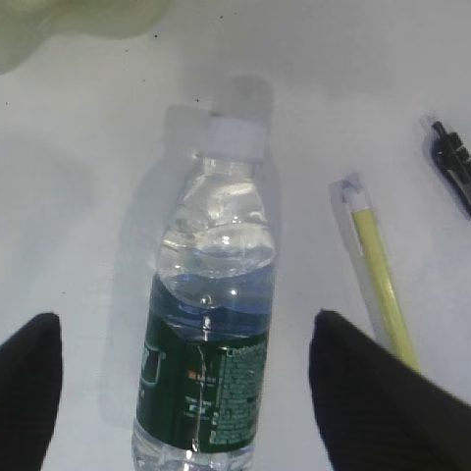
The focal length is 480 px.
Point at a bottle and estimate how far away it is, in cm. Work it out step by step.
Pixel: (203, 357)
Edge pixels: (151, 289), (271, 305)
Apparent span = √((271 − 151)² + (305 − 289)²) = 121 px
True span ≈ 5.7 cm
Depth = focal length × true span / apparent span = 480 × 5.7 / 121 = 22.6 cm
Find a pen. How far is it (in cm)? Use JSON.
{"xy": [354, 191], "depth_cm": 26.0}
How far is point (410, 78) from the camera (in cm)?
25.7
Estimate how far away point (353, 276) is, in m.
0.266
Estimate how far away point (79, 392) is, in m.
0.275
